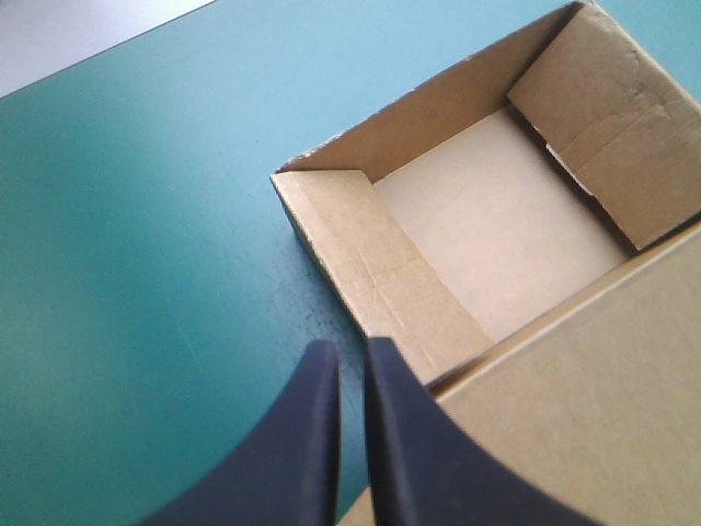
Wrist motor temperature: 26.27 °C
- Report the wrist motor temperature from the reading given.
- The wrist motor temperature is 26.27 °C.
- Estimate the camera's range to the box at pixel 482,219. [cm]
- 46.4 cm
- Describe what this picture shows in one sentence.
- An open, empty-looking brown cardboard box rests on a teal surface, with two dark gripper fingers in the foreground.
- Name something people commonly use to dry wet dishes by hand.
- A tea towel
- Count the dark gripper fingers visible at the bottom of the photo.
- Two fingers
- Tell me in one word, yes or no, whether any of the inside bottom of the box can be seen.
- Yes
